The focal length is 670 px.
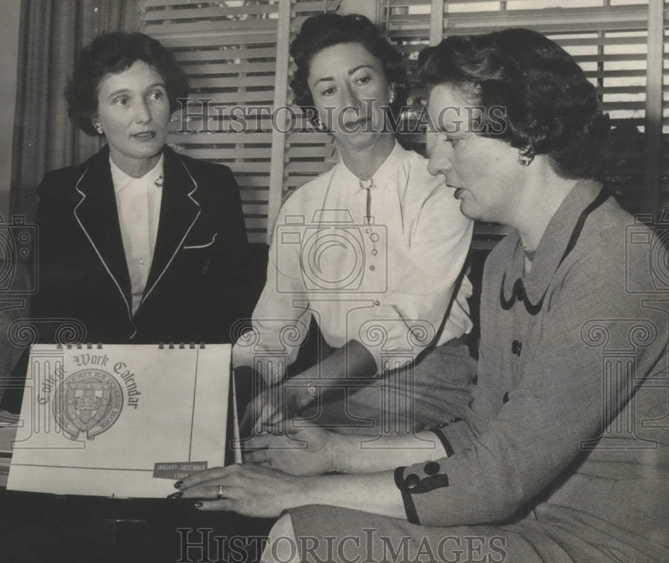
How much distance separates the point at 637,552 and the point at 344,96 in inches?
35.6

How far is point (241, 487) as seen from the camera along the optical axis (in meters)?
1.03

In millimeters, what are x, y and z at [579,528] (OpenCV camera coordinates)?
(346, 349, 953)

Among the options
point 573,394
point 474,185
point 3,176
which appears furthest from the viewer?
point 3,176

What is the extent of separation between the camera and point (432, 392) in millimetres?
1263

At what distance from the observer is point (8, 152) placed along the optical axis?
1.35 m

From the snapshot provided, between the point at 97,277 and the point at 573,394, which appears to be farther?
the point at 97,277

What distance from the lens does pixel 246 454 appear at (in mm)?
1167

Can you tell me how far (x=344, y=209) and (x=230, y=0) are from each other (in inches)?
19.0

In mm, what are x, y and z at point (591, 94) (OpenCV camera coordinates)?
(421, -306, 1106)

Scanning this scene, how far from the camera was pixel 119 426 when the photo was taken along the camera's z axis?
3.95 feet

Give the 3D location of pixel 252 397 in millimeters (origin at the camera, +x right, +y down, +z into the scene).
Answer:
(-151, 213, 1240)

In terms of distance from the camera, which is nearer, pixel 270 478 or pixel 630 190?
pixel 270 478

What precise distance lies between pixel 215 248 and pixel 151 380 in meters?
0.28

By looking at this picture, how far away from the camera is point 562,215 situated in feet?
3.37

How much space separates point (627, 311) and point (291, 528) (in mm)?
545

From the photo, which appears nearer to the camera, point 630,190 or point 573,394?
point 573,394

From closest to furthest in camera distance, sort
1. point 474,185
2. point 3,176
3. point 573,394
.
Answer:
point 573,394
point 474,185
point 3,176

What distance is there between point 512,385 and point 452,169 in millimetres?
379

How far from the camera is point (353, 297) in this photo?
1282 mm

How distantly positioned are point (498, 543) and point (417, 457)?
24 centimetres

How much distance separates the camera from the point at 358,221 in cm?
129

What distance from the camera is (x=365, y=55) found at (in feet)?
4.21
